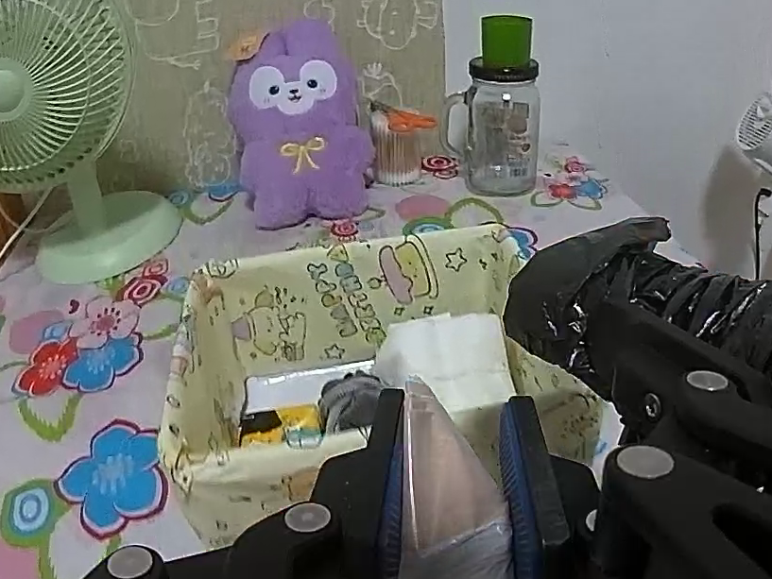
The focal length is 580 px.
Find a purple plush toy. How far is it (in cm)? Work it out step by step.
Location: (303, 127)
Edge pixels: (237, 135), (360, 114)
Size in pixels = sqrt((360 - 237)^2 + (135 - 114)^2) = 125 px
Real size: about 12.8 cm
Distance from the camera = focal length * real size / size in pixels = 580 * 12.8 / 125 = 59.4 cm
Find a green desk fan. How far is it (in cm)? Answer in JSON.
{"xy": [20, 90], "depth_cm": 34.3}
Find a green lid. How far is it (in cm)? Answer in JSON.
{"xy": [506, 42], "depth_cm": 54.2}
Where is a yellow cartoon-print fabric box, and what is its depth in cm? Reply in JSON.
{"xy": [218, 335], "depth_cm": 32.3}
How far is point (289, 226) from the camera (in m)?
0.567
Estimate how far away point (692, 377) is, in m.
0.084
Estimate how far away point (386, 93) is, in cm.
67.1
